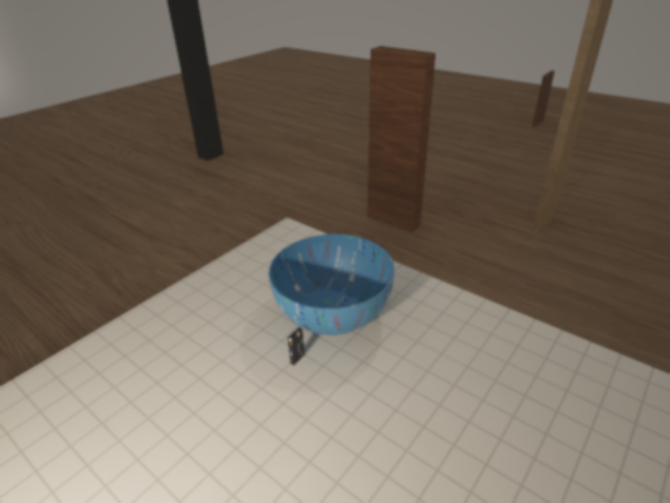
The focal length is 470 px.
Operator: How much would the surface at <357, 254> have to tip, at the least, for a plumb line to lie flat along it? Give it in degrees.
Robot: about 14 degrees
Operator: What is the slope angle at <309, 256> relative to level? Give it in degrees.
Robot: about 75 degrees
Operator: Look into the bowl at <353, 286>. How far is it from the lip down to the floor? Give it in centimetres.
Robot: about 9 cm
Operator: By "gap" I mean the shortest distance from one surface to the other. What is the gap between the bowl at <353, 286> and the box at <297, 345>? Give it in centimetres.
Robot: about 1 cm
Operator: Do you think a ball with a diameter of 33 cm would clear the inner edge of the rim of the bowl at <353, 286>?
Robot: no
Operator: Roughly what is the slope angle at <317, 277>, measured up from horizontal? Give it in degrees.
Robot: about 52 degrees
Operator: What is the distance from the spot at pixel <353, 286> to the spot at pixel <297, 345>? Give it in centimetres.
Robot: about 19 cm
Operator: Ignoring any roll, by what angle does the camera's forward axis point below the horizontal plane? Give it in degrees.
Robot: about 34 degrees
